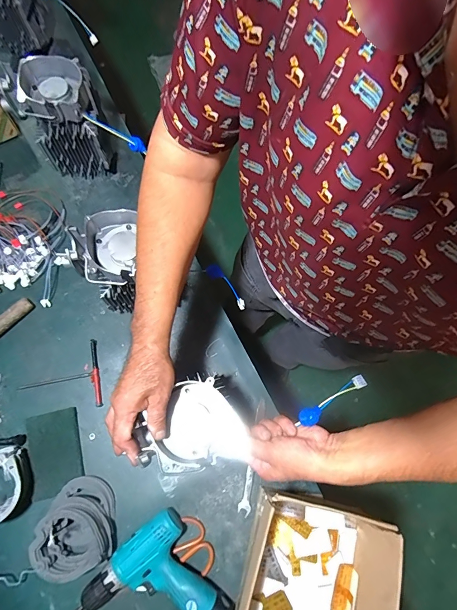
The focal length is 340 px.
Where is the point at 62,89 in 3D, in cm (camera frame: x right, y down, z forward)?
(-29.9, -38.7, 62.1)

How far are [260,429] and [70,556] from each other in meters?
0.40

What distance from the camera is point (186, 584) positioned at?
531 millimetres

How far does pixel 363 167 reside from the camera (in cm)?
21.0

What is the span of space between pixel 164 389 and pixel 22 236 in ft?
1.62

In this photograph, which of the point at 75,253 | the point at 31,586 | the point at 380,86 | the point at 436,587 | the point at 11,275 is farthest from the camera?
the point at 436,587

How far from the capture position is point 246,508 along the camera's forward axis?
0.61 metres

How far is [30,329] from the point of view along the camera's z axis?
26.91 inches

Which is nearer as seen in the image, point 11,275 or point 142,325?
point 142,325

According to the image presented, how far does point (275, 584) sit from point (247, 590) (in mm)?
116

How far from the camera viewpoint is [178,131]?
1.074ft

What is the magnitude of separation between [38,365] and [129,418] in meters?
0.35

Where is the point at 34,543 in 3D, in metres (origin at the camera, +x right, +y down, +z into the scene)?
(-0.300, 0.370, 0.515)

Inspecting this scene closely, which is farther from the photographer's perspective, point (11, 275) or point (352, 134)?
point (11, 275)

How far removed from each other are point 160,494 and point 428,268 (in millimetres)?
589

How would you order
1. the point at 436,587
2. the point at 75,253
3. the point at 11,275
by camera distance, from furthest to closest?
the point at 436,587 > the point at 11,275 > the point at 75,253

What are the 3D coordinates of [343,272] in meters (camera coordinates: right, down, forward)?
(0.105, -0.029, 0.314)

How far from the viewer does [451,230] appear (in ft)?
0.68

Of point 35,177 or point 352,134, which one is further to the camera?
point 35,177

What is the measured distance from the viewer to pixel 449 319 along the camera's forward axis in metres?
0.26

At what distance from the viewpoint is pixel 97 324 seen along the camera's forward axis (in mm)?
696

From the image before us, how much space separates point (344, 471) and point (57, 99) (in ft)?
2.46

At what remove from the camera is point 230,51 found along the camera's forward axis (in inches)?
9.48
